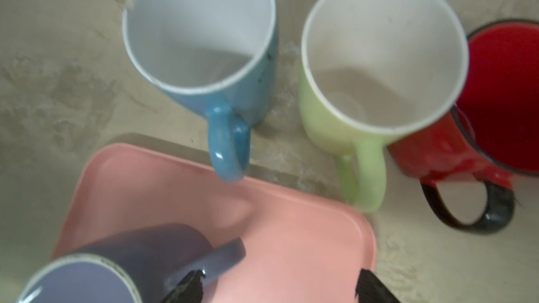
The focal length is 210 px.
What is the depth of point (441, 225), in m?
0.191
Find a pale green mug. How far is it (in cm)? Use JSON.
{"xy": [385, 49], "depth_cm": 13.8}
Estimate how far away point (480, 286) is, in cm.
18.3
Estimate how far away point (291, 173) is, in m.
0.201
